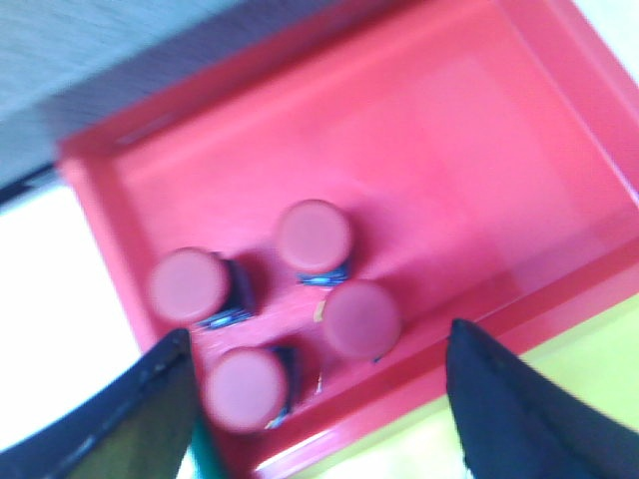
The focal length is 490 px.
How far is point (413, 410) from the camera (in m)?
0.263
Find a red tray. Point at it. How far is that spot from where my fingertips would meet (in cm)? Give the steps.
Where the fingertips would meet: pixel (328, 362), depth ≈ 11.7 cm
Red tray: pixel (469, 127), depth ≈ 32.3 cm
Forward = object depth - fingertip depth = 32.3 - 11.7 = 20.6 cm
Right of the fingertips ≈ 9.7 cm
Down from the fingertips ≈ -9.8 cm
Distance = √(forward² + right² + down²) = √(20.6² + 9.7² + (-9.8)²) = 24.8 cm
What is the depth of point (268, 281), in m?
0.316
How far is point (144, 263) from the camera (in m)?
0.314
